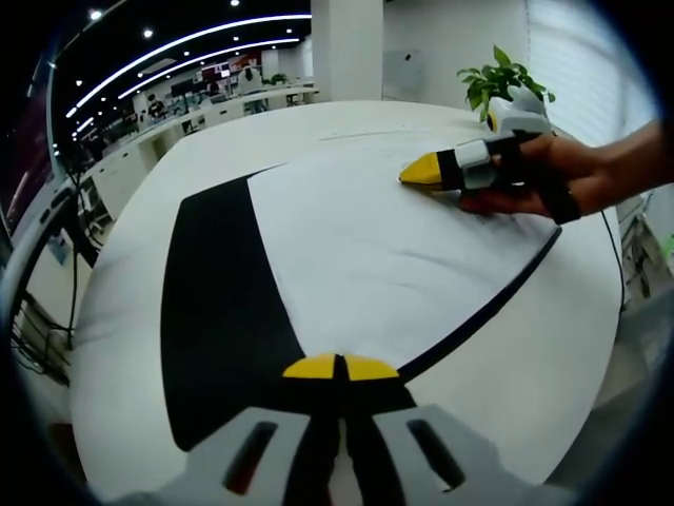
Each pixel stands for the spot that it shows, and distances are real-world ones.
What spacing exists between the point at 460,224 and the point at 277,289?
0.180m

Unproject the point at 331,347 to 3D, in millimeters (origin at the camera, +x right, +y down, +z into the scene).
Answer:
(-5, 57, 126)

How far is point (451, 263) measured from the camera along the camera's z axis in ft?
0.538

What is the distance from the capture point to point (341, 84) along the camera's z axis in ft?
7.036

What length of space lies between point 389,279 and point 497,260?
0.105 metres

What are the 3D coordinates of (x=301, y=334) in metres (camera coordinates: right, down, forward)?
(-0.024, 0.052, 0.133)

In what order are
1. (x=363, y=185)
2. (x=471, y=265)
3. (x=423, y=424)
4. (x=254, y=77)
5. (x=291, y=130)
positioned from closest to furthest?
(x=423, y=424) → (x=471, y=265) → (x=363, y=185) → (x=291, y=130) → (x=254, y=77)

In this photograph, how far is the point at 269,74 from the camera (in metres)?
4.790

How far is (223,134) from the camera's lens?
55.5cm

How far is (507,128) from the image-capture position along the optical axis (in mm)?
146

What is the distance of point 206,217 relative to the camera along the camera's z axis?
23.1cm

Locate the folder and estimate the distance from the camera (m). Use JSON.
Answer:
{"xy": [215, 306], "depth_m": 0.148}

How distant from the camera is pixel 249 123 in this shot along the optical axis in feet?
2.014

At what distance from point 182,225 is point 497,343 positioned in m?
0.340

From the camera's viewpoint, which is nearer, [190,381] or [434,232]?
[190,381]

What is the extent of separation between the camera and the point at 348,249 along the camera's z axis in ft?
0.595

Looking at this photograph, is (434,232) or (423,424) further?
(434,232)

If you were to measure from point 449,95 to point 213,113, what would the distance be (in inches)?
104.30
